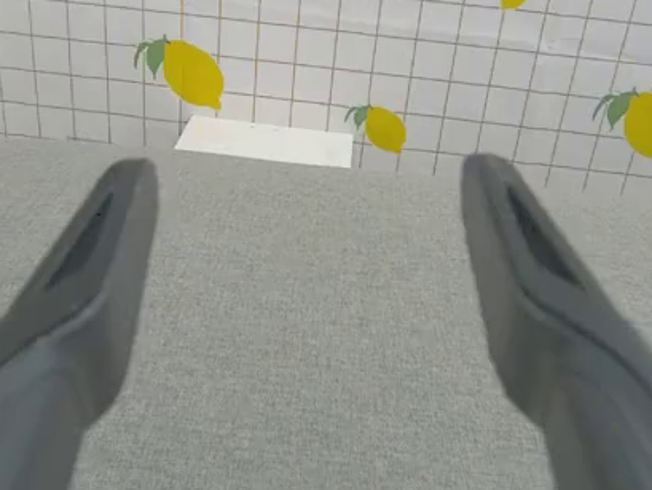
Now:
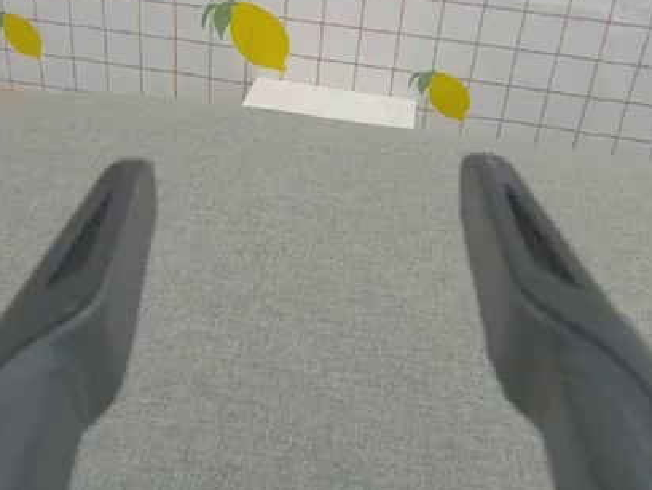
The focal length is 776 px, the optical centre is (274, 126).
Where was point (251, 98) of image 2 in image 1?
[185, 138]
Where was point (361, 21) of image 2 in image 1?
[295, 57]
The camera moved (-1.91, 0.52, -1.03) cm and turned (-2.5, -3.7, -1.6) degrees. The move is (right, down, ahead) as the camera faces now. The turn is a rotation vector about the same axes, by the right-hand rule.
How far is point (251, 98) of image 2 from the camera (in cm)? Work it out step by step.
In image 1: (185, 138)
Lens distortion: small
Without the rotation = (185, 138) rotated by (2.5, 3.7, 1.6) degrees = (236, 102)
Shift in x = 236 - 251 = -15 px
Pixels from centre = 236 - 274 = -38 px
Depth = (focal length * move right - pixels from centre * move ahead) / shift = (776 * (-1.91) - (-38) * (-1.03)) / (-15) = (-1482.16 - 39.14) / (-15) = -1521.3 / (-15) = 101.4 cm
